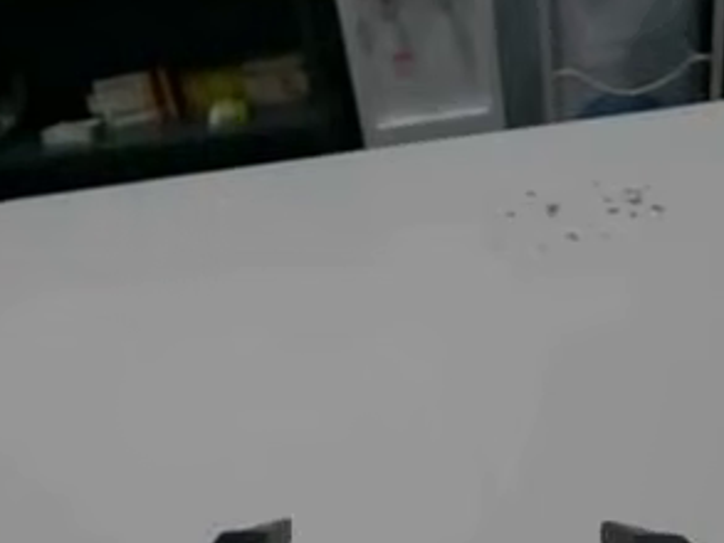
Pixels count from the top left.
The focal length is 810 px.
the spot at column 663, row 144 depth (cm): 62
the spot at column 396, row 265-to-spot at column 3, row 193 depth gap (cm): 150
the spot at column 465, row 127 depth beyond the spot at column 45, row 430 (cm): 124
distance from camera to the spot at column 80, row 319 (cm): 57
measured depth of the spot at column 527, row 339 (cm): 44
